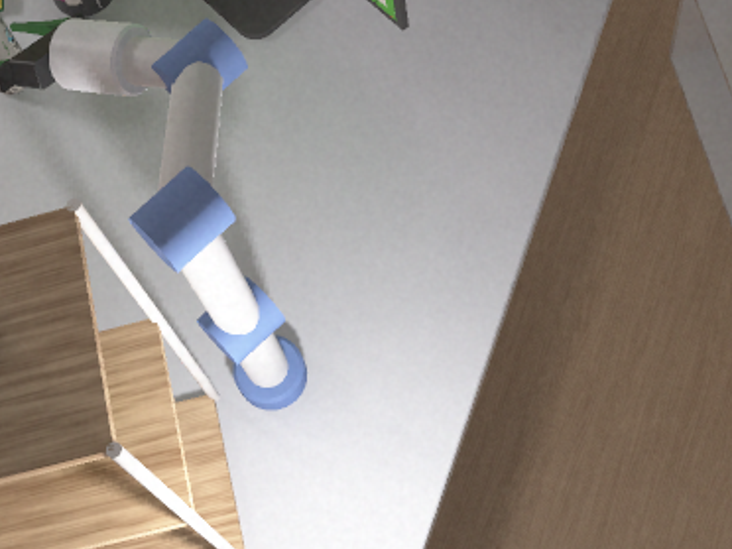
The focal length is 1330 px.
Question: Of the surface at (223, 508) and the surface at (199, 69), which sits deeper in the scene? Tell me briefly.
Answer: The surface at (223, 508) sits farther back.

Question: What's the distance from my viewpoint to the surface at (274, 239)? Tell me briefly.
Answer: I'd estimate 1.461 m.

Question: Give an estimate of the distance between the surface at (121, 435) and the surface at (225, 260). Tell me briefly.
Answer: 0.184 m

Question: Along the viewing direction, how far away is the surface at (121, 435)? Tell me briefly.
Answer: About 1.128 m from the camera.

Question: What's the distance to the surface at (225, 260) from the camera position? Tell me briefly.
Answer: Around 1.079 m.

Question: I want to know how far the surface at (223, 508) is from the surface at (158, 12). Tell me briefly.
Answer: Close to 0.611 m.

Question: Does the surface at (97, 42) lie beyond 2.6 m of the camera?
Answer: No

